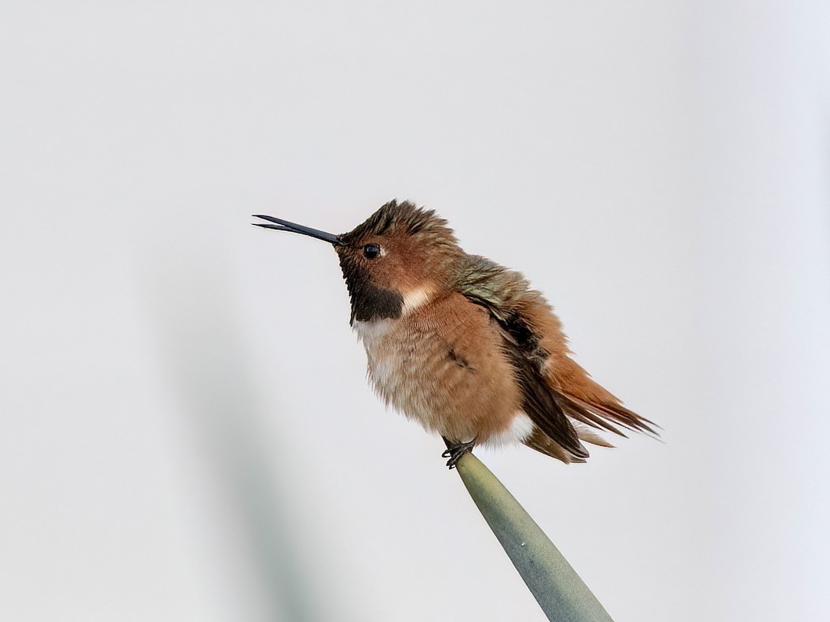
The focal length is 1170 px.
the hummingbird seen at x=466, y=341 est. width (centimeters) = 3.2
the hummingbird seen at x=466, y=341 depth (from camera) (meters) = 0.206
